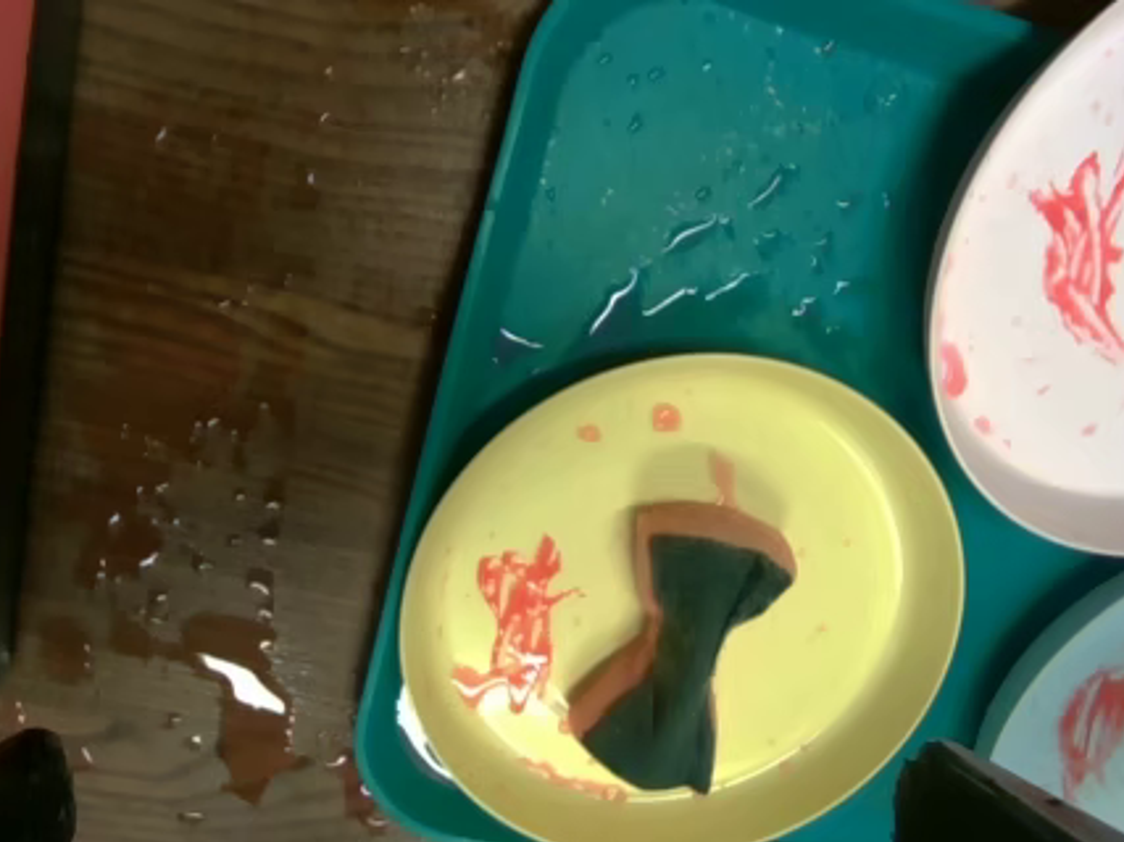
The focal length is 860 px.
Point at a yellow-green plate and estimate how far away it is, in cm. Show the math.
Pixel: (675, 424)
Edges: (428, 735), (936, 481)
Apparent size = sqrt((936 - 428)^2 + (735 - 481)^2) = 568 px
Actual size ≈ 18.7 cm
Depth = focal length * actual size / apparent size = 860 * 18.7 / 568 = 28.3 cm
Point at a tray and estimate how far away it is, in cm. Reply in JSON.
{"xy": [738, 146], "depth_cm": 25.1}
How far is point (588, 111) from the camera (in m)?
0.246
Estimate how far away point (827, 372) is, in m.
0.275
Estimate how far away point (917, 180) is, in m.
0.257
